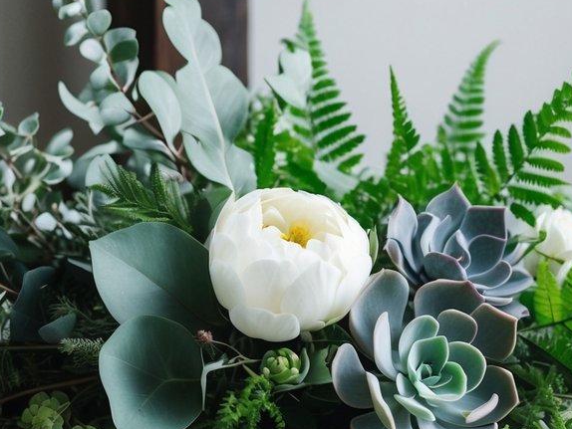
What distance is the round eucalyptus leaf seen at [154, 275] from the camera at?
99.1cm
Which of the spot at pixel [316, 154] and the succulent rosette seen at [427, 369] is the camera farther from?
the spot at pixel [316, 154]
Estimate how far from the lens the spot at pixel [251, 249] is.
95.1cm
